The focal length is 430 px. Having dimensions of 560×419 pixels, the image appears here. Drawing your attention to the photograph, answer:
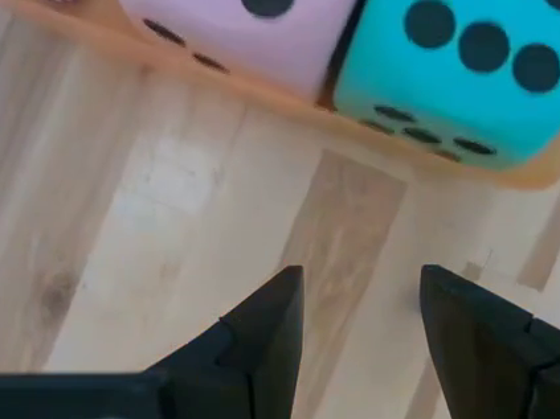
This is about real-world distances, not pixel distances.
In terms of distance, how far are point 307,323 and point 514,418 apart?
0.16m

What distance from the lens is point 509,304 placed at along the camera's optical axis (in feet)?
0.26

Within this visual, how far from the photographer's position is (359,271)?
8.43 inches

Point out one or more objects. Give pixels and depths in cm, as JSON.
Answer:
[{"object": "teal die", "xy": [477, 54], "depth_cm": 13.1}]

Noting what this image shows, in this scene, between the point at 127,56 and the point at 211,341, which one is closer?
the point at 211,341

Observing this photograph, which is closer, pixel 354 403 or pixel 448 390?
pixel 448 390

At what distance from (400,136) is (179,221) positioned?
0.11 metres

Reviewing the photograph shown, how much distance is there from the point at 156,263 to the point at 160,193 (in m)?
0.04

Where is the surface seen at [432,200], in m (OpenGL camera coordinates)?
(0.078, 0.005, -0.211)

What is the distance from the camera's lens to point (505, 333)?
0.217 ft

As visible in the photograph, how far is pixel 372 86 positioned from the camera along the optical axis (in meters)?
0.14

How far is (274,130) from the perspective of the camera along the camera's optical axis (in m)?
0.21

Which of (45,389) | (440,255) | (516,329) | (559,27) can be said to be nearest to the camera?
(45,389)

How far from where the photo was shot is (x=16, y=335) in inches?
8.83

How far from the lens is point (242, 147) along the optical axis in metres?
0.22

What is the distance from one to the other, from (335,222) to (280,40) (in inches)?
4.01

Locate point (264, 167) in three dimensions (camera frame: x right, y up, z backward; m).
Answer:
(-0.007, 0.021, -0.216)

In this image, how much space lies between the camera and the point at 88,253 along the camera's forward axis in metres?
0.22
